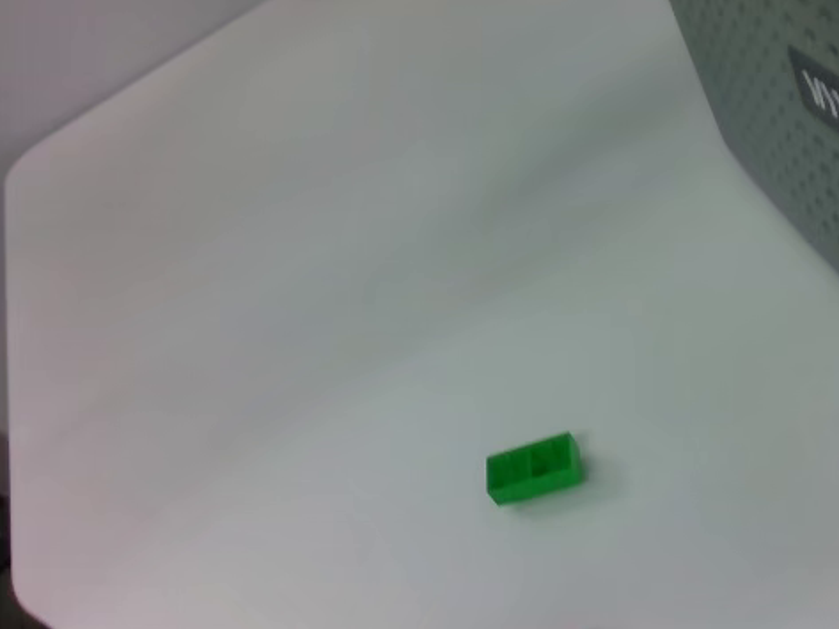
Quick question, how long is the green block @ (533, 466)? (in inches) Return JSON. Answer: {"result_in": 1.4}
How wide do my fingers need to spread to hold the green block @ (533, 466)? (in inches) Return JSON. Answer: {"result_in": 0.7}
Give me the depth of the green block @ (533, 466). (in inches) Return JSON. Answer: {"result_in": 14.5}
